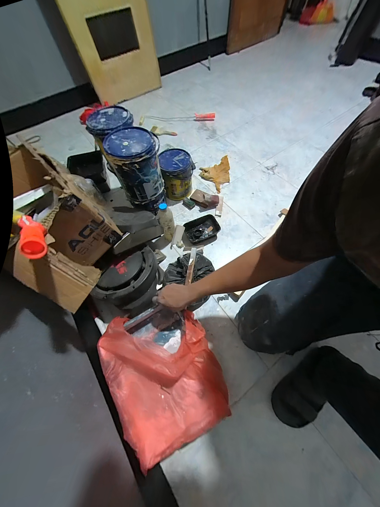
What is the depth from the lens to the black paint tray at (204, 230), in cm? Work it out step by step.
Edges: (186, 236), (218, 222)
Real size parallel to the image plane ≈ 17.7 cm
Size in the image = √((218 - 186)² + (236 - 222)²) = 35 px
Focal length ≈ 160 px
Depth = focal length · real size / size in the image = 160 · 17.7 / 35 = 80.9 cm
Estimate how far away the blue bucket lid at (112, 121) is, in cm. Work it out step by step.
Edges: (86, 129), (129, 111)
Real size parallel to the image plane ≈ 19.2 cm
Size in the image = √((129 - 86)² + (129 - 111)²) = 47 px
Depth = focal length · real size / size in the image = 160 · 19.2 / 47 = 65.4 cm
